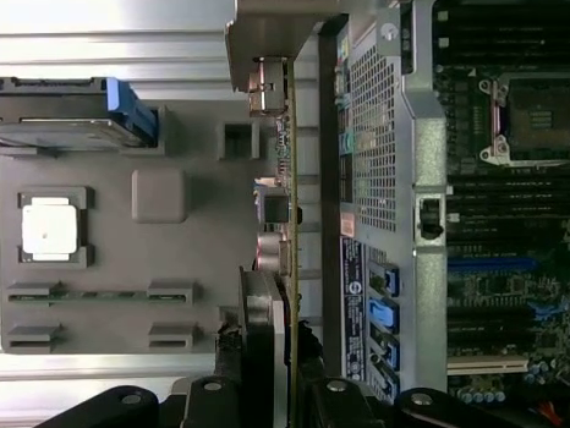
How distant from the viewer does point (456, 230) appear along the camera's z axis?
0.403 metres

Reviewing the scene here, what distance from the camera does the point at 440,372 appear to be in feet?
0.810

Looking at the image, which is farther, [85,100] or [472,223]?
[472,223]

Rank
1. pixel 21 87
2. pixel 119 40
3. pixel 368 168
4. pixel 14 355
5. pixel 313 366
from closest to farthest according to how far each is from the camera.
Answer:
pixel 313 366, pixel 21 87, pixel 368 168, pixel 14 355, pixel 119 40

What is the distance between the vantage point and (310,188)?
40.6 centimetres

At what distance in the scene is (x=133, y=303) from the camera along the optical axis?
0.370 m

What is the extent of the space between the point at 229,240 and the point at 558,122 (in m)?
0.284

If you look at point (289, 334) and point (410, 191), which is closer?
point (289, 334)

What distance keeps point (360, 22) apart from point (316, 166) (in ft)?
0.393

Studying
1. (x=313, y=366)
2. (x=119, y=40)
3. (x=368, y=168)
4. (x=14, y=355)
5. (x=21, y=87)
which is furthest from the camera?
(x=119, y=40)

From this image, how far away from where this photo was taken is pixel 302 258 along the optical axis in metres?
0.409

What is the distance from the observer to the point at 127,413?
0.091 metres

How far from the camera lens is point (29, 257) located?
1.189ft

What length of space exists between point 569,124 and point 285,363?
0.375m

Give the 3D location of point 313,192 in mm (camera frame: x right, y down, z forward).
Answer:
(23, -18, 406)

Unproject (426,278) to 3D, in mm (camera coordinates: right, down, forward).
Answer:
(69, 32, 244)

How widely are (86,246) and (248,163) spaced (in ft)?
0.479

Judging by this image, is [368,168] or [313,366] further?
[368,168]

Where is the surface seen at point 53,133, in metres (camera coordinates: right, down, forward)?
(-0.135, -0.047, 0.270)

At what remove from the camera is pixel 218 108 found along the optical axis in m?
0.389

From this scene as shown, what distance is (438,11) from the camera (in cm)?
37.8

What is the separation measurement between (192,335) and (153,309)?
41mm

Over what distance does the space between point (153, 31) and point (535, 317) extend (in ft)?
1.281
